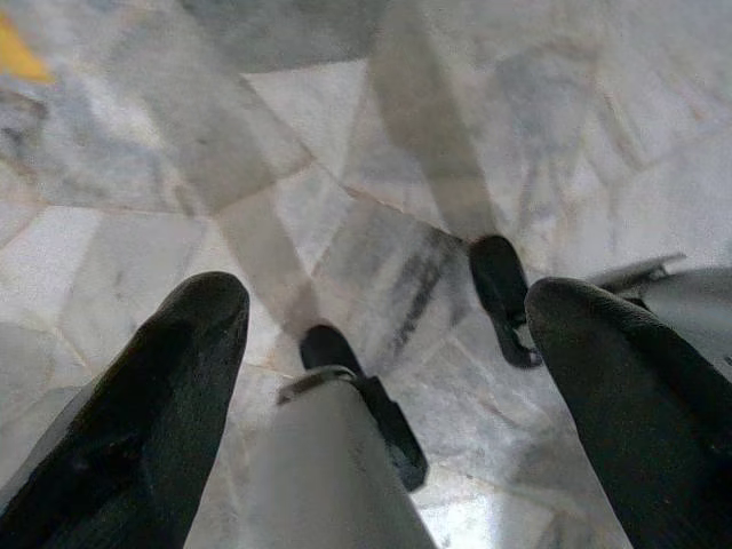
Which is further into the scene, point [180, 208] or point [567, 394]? point [180, 208]
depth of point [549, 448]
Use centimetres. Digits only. 66.5
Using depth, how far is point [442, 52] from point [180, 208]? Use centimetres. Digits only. 41.3
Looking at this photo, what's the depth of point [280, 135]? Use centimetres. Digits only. 62.4
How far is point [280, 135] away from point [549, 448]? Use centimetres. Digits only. 57.7
